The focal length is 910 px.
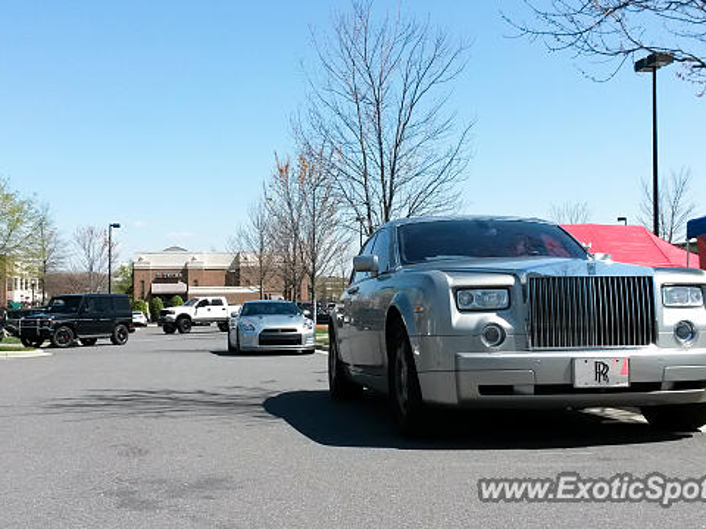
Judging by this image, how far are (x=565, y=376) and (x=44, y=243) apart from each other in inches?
2208

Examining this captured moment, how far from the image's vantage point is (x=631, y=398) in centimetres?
636

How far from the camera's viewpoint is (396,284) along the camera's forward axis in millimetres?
7371

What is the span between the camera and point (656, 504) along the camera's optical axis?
15.6ft

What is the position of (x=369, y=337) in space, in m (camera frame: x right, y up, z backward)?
(0.15, -0.65, -8.13)

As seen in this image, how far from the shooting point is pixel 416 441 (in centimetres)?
687

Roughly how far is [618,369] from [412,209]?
52.7ft

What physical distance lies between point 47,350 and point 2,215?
31605 millimetres

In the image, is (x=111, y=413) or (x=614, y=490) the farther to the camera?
(x=111, y=413)

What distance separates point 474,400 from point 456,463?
1.63ft

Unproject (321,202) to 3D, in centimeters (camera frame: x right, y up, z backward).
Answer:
(-132, 261, -3805)

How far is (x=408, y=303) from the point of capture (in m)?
6.84

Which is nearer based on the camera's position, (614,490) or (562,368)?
(614,490)

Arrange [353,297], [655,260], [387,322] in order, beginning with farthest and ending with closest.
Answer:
[655,260], [353,297], [387,322]

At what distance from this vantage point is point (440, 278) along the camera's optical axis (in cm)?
651

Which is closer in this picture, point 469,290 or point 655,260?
point 469,290

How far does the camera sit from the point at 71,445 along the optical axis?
7.08 m

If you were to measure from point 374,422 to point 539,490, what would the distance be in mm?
3244

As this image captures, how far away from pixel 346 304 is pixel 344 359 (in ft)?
1.84

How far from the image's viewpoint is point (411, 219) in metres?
8.60

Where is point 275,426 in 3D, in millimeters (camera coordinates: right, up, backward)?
(-673, -1417, -7961)

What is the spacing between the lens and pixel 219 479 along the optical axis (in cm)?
560

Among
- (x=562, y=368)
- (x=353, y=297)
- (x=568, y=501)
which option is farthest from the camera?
(x=353, y=297)
